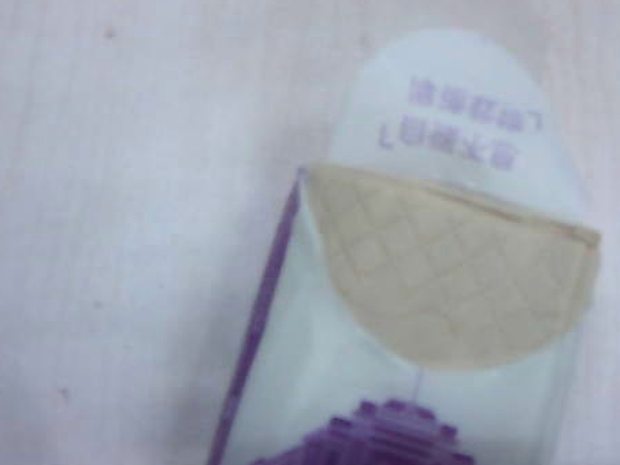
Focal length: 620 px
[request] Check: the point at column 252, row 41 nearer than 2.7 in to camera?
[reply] Nope.
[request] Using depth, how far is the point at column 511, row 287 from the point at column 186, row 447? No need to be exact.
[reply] Approx. 3 in.
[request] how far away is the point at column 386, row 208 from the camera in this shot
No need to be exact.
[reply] Approx. 4 in.
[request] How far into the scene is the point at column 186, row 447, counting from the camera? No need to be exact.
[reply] Approx. 5 in.
